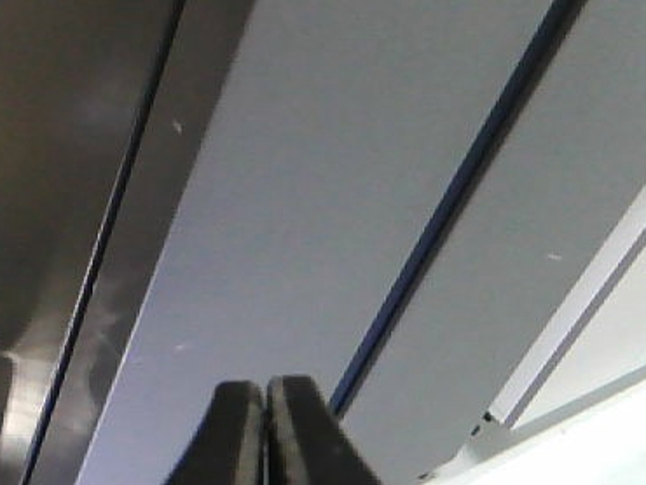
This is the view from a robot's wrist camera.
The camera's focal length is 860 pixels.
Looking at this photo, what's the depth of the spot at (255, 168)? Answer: 68.0 cm
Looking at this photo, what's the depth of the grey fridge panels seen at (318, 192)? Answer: 76.6 cm
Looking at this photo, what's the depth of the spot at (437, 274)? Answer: 100.2 cm
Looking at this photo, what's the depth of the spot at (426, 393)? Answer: 123.9 cm
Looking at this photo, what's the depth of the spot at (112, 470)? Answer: 84.4 cm
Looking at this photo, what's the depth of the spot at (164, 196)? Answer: 63.6 cm
